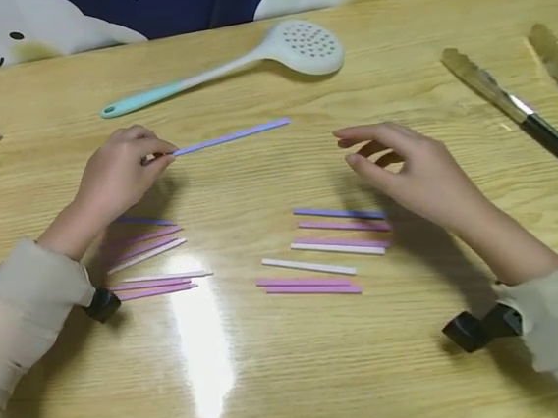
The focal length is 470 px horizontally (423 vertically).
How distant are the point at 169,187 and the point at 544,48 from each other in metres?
0.464

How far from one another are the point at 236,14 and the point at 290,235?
34.3cm

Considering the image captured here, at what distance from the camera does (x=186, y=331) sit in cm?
46.1

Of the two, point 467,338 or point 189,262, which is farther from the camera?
point 189,262

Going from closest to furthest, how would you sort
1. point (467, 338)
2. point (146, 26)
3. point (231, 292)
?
point (467, 338), point (231, 292), point (146, 26)

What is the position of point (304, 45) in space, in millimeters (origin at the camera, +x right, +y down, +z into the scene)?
(32, -217, 578)

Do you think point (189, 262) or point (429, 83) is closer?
point (189, 262)

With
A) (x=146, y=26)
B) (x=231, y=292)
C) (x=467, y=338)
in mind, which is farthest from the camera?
(x=146, y=26)

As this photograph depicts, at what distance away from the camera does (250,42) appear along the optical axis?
24.67 inches

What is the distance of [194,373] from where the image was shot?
0.448 m

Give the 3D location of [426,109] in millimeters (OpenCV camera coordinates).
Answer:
(160, -126, 591)

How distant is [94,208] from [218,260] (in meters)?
0.156

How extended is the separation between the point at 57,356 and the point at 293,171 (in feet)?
1.065

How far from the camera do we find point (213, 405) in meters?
0.441

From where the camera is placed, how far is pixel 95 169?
1.300ft

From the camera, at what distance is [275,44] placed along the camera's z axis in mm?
574

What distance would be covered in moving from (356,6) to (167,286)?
0.478 metres

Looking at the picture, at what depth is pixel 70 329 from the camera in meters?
0.448

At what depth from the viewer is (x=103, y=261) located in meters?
0.481

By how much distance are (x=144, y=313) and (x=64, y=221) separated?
0.470 ft

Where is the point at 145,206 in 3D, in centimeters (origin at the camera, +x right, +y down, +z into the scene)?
(-14.4, -0.1, 51.0)

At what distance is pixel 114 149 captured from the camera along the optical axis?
0.393 meters

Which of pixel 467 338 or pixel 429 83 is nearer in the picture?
pixel 467 338
